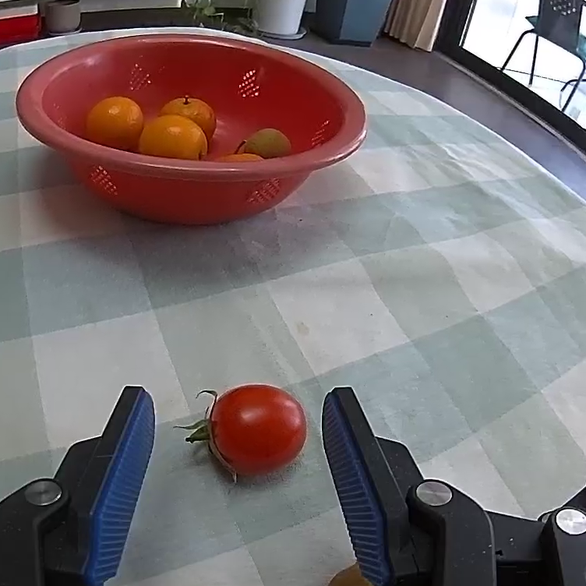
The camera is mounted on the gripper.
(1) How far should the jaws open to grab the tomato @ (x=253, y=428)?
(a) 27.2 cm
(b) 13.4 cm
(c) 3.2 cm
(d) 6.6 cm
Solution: c
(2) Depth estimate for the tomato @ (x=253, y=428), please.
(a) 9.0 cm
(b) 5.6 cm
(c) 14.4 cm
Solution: c
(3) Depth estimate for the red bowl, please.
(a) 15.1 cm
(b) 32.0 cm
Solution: b
